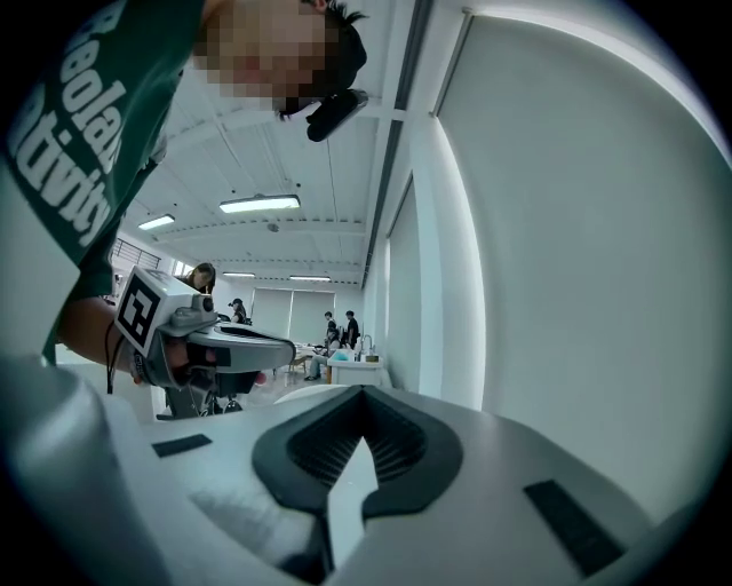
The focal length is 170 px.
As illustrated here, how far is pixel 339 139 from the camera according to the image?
1331mm

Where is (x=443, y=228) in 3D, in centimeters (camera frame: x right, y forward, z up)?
(30.7, 63.3, 28.3)

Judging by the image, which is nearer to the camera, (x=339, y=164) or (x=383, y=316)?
(x=339, y=164)

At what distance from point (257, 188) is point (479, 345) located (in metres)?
2.805

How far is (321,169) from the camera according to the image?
66.80 inches

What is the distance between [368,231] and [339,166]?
1087mm

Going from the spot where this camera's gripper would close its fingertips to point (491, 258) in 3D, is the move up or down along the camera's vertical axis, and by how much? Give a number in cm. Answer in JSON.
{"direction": "up", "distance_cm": 19.8}

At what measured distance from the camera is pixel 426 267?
0.735m

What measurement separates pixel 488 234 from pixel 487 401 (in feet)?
1.929

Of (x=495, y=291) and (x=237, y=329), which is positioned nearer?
(x=237, y=329)

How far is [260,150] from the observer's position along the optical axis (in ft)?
4.441

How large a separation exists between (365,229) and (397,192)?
3.297 ft

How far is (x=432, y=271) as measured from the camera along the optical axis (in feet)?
2.183

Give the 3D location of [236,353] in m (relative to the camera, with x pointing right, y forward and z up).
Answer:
(-0.120, 0.135, -0.050)

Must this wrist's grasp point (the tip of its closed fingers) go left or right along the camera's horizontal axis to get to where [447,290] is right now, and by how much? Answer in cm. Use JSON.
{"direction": "right", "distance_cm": 29.7}

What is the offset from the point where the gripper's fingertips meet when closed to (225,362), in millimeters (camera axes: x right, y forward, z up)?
(-123, 24, -5)

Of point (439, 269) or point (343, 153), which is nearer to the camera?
point (439, 269)

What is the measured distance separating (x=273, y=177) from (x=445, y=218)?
2179 millimetres

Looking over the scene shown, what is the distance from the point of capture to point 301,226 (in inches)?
100.72

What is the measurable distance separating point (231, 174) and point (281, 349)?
267.9 centimetres

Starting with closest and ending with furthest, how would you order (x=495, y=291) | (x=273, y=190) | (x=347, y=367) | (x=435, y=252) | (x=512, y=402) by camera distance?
(x=512, y=402), (x=495, y=291), (x=435, y=252), (x=347, y=367), (x=273, y=190)

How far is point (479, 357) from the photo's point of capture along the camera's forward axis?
0.534m

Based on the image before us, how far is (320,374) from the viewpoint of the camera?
11.020ft

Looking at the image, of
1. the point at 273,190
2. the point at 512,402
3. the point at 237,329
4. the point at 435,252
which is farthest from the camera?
the point at 273,190

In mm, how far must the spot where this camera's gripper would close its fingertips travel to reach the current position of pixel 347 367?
1368

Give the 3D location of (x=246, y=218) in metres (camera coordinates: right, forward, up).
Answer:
(-1.999, 2.415, 1.358)

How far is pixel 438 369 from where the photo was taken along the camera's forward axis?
1.838 ft
